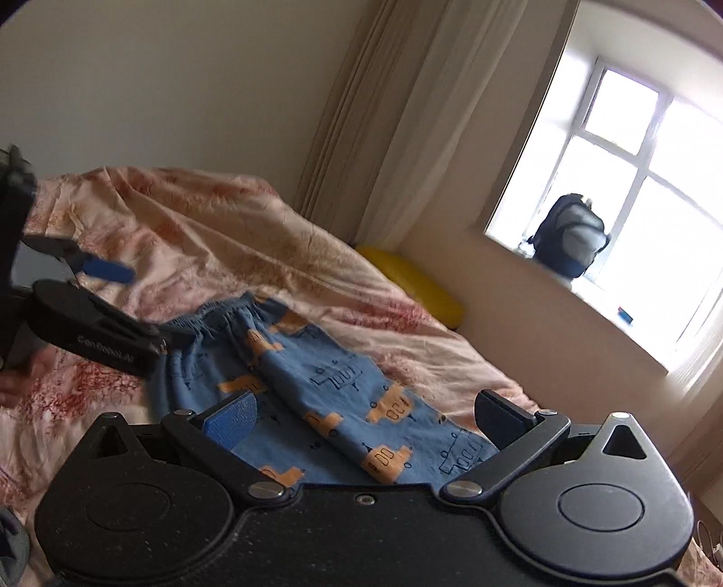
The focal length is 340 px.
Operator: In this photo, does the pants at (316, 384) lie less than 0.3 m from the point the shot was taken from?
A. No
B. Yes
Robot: A
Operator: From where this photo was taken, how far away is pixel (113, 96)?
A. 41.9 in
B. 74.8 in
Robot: A
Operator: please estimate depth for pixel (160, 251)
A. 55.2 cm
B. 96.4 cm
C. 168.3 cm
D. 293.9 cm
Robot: A
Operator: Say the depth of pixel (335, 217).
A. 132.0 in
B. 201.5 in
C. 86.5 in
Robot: C
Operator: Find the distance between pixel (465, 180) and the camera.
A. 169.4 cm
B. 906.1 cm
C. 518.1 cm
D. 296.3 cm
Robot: A
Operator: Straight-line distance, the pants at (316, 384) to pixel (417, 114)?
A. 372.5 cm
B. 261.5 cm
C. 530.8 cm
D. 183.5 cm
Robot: D
